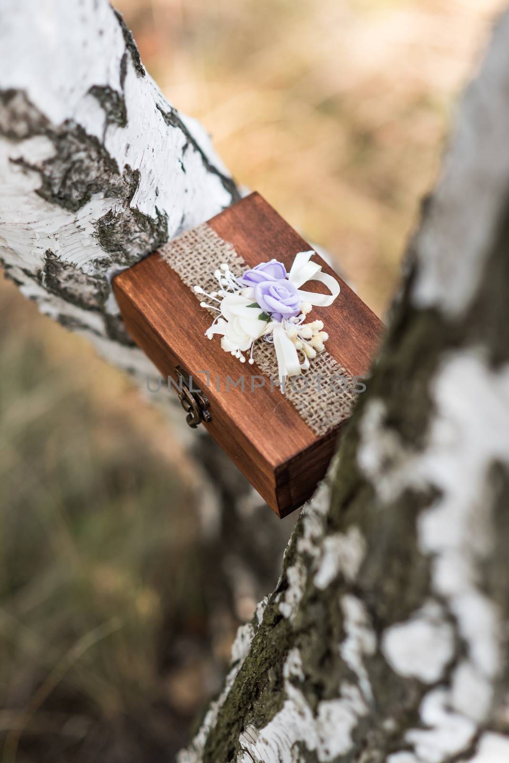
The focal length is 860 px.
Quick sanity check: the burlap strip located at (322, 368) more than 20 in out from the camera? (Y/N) N
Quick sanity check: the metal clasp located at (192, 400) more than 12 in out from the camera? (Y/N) Y
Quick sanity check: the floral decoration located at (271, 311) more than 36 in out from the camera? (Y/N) N
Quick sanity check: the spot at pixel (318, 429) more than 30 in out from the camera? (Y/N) N
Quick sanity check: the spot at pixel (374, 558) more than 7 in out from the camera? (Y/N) Y
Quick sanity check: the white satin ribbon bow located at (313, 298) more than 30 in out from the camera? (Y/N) N
